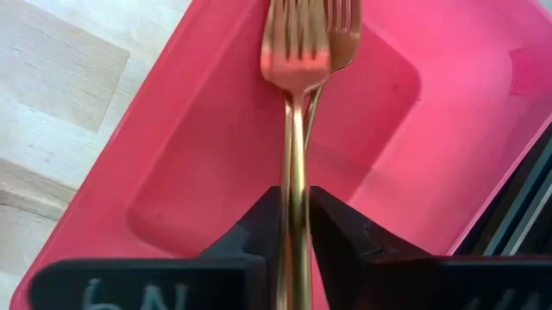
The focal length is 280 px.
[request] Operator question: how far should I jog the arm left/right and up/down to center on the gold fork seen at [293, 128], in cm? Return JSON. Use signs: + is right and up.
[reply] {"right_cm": -0.2, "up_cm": 2.4}
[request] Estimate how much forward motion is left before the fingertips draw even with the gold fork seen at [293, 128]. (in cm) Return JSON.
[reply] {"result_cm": 1.9}
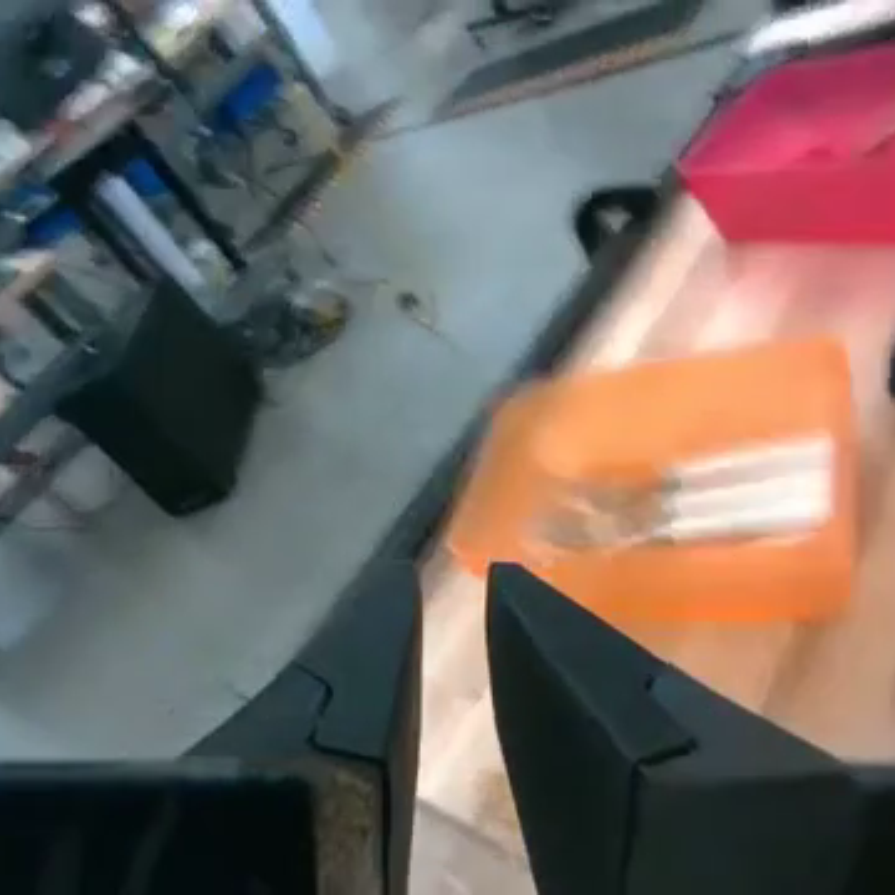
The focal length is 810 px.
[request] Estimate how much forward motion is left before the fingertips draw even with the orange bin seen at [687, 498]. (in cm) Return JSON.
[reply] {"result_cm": 30.1}
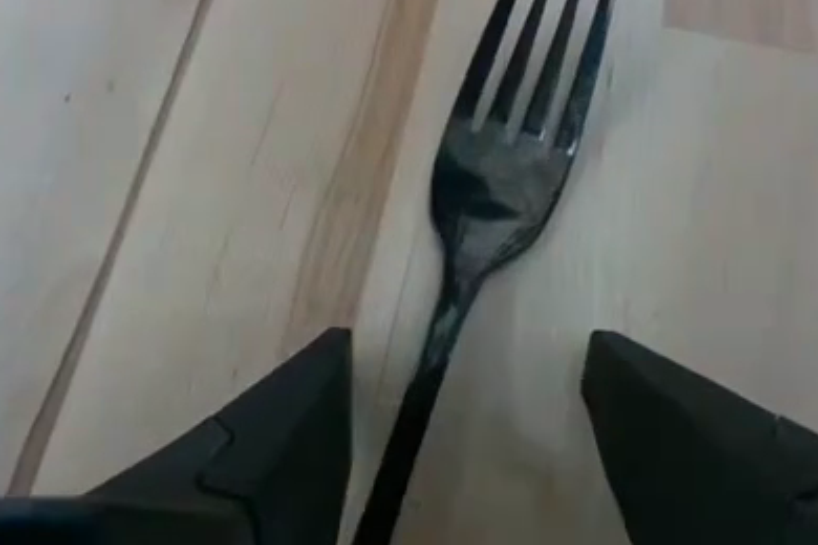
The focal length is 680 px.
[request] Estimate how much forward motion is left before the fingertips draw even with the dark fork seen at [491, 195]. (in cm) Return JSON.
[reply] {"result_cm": 1.0}
